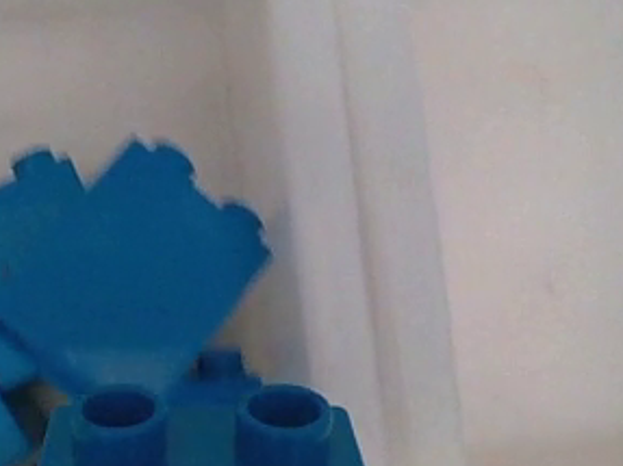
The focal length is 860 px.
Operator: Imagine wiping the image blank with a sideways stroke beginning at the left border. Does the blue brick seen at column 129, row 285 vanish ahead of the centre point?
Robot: yes
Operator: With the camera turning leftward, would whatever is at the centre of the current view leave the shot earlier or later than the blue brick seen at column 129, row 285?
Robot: earlier
